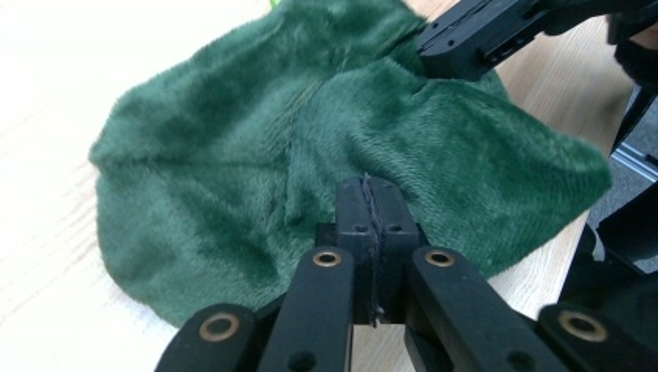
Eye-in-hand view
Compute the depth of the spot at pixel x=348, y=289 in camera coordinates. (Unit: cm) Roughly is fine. 6 cm
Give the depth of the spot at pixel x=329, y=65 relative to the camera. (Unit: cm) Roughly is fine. 14 cm
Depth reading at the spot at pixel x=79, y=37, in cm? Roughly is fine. 19 cm
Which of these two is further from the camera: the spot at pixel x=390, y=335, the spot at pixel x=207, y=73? The spot at pixel x=390, y=335
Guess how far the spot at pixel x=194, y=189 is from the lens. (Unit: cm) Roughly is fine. 12 cm
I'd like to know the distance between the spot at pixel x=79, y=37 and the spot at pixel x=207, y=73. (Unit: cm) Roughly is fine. 13 cm
